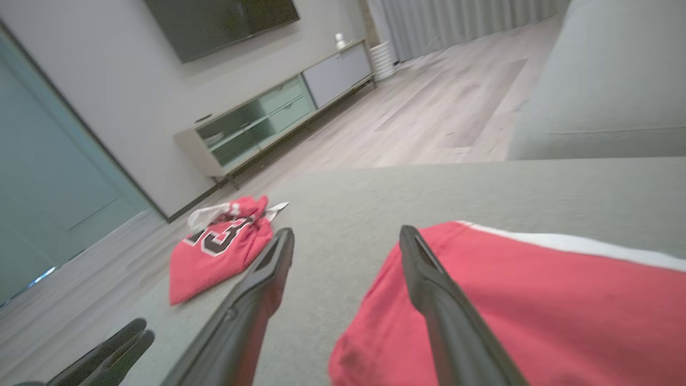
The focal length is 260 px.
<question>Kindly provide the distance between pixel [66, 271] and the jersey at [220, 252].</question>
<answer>2.83 m</answer>
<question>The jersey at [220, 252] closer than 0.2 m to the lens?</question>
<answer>no</answer>
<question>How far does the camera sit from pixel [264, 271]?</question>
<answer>0.08 m</answer>
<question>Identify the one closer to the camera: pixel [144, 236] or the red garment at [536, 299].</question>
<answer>the red garment at [536, 299]</answer>
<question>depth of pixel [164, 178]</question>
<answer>1.87 m</answer>
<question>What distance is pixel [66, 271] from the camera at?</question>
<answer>2.12 m</answer>
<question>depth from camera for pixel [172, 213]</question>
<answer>1.94 m</answer>
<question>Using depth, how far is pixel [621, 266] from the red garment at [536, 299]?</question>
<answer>0.04 m</answer>
